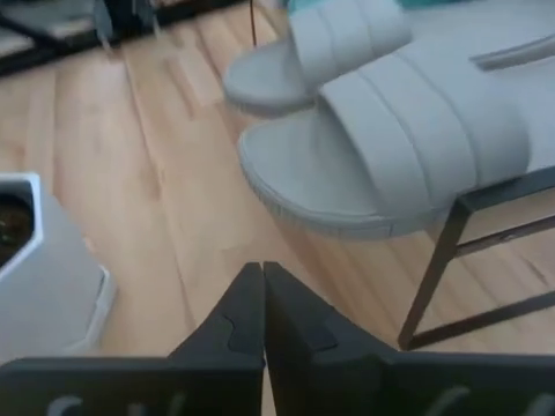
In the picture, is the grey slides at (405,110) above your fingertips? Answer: Yes.
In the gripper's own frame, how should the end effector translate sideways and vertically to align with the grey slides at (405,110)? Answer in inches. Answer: Right by 3.0 inches, then up by 1.5 inches.
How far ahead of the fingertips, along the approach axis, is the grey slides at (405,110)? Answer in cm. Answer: About 9.4 centimeters.
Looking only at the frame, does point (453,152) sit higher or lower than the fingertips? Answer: Higher.
